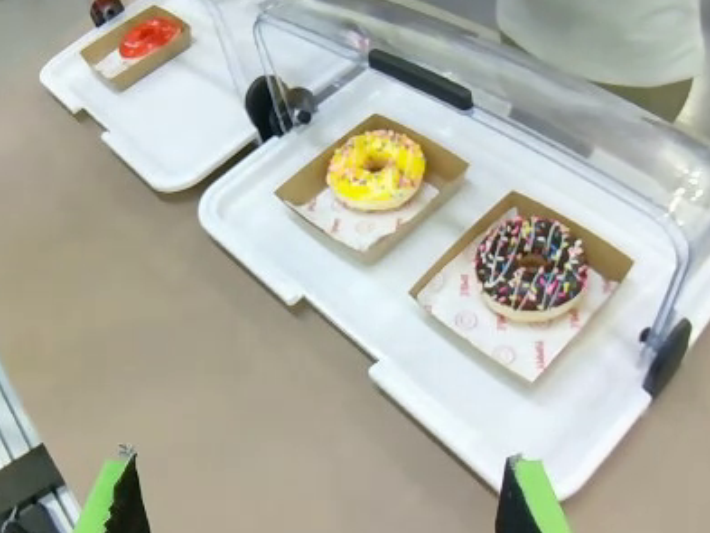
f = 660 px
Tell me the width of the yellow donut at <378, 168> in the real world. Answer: 0.092 meters
